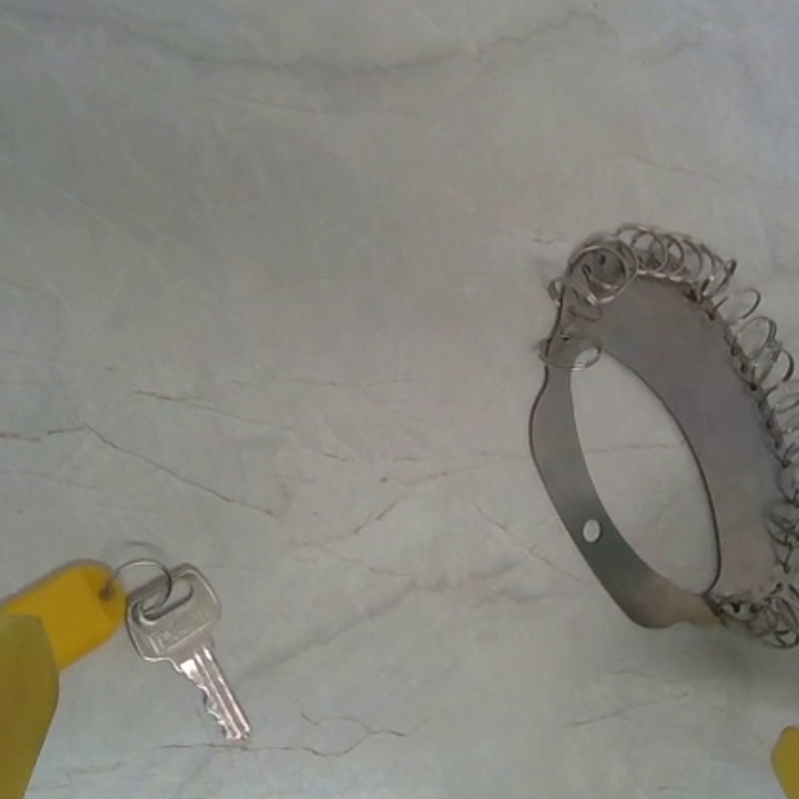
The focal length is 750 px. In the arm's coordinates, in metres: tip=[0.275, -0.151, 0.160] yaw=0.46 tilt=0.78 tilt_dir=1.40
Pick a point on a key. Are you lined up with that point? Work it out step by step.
Key: pixel (184, 647)
Spot straight below the gripper: (180, 559)
Offset right in the image: about 0.002 m
Offset up in the image: about -0.025 m
Image right, in the arm's axes = (cos(yaw), sin(yaw)) = (cos(0.46), sin(0.46)) = (0.896, 0.444)
Image up, in the arm's axes = (-sin(yaw), cos(yaw)) = (-0.444, 0.896)
Move = offset right * image right + offset up * image up = 0.002 * (0.896, 0.444) + (-0.025) * (-0.444, 0.896) = (0.013, -0.022) m
Target = tip + move = (0.275, -0.151) + (0.013, -0.022) = (0.288, -0.173) m
Distance to move = sqrt(0.013^2 + (-0.022)^2) = 0.026 m
Lined up (within 0.02 m)? 0.026 >= 0.02, so no
